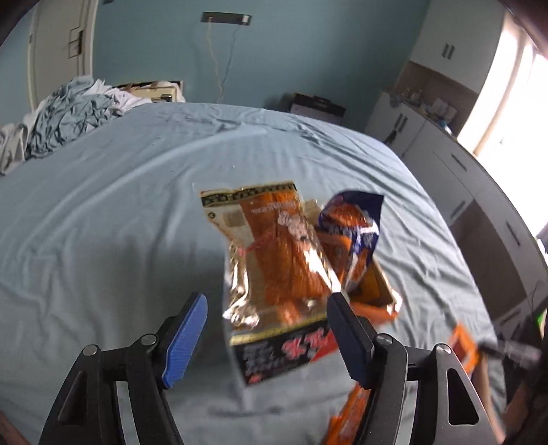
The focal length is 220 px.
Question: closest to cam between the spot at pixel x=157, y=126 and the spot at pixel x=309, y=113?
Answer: The spot at pixel x=157, y=126

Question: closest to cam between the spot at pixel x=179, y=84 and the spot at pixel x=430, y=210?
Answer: The spot at pixel x=430, y=210

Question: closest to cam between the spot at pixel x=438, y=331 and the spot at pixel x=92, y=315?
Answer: The spot at pixel x=92, y=315

